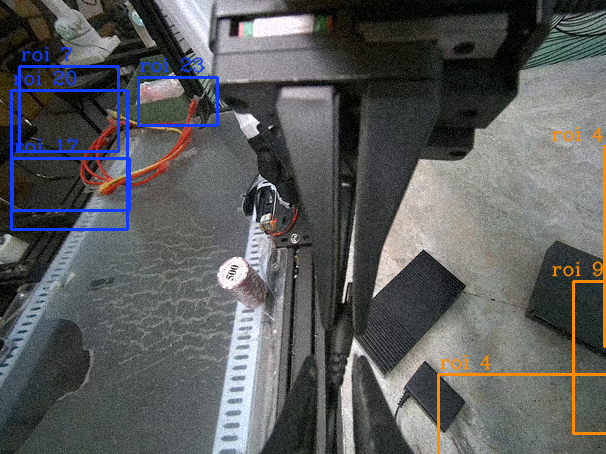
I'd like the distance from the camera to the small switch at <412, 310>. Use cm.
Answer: Looks like 29.3 centimeters.
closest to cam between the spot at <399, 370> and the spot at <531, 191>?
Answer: Closer: the spot at <399, 370>
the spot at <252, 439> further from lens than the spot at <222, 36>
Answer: Yes
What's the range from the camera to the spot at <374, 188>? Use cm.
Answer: Its depth is about 7.6 centimeters.
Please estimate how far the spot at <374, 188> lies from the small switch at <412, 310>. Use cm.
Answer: About 26.5 centimeters.
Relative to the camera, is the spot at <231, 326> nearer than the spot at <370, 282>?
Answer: No
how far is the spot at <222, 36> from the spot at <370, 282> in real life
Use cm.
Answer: approx 8.8 centimeters
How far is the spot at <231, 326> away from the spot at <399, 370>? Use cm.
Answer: It's about 22.4 centimeters.
